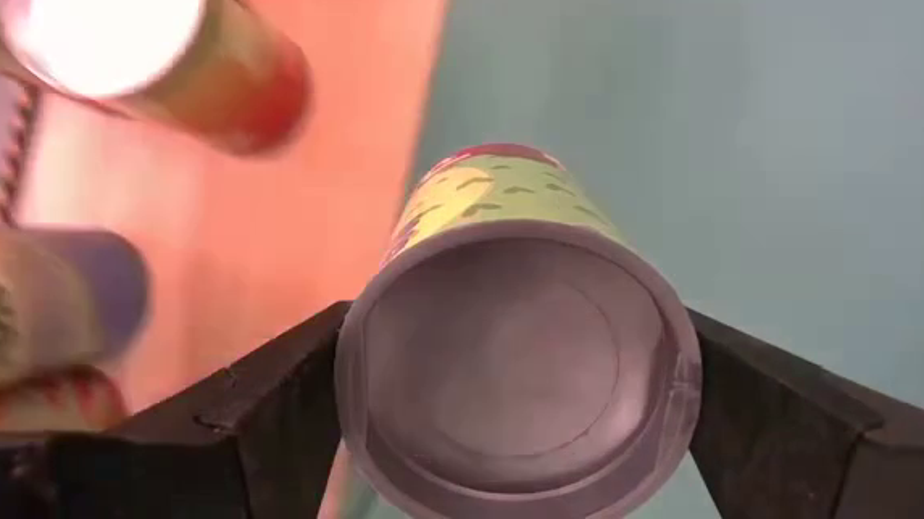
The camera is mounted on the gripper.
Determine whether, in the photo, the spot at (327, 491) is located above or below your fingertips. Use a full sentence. In the photo, the spot at (327, 491) is below the fingertips.
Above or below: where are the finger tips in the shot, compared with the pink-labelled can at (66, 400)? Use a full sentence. In the shot, the finger tips are above the pink-labelled can at (66, 400).
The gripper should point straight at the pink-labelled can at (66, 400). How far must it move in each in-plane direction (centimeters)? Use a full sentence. Relative to where the gripper currently aims, the pink-labelled can at (66, 400) lies 18 centimeters left and 9 centimeters down.
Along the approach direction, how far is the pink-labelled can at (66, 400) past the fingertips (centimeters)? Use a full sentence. Along the tool axis, the pink-labelled can at (66, 400) sits beyond the tool tip by 9 centimeters.
